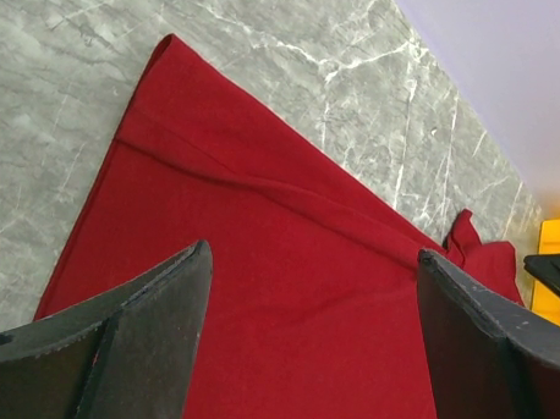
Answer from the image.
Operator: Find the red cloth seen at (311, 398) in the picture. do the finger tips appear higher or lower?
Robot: higher
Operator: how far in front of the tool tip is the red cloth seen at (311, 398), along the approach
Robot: 1.9in
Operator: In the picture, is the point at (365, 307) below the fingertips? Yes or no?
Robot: yes
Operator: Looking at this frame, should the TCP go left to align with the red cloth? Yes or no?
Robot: yes
